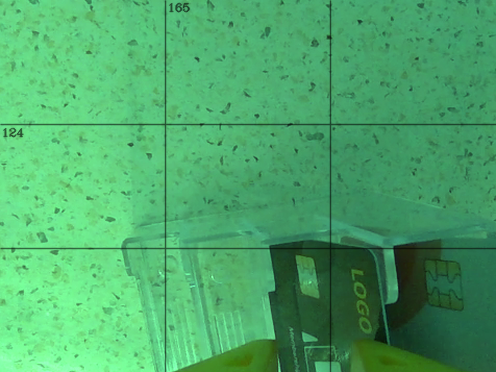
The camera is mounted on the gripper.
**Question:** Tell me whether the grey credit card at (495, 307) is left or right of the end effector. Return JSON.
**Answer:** {"value": "right"}

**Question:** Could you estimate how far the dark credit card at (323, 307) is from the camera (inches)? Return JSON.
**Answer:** {"value_in": 4.1}

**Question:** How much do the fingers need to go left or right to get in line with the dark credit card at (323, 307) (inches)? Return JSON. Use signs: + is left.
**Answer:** {"left_in": -0.1}

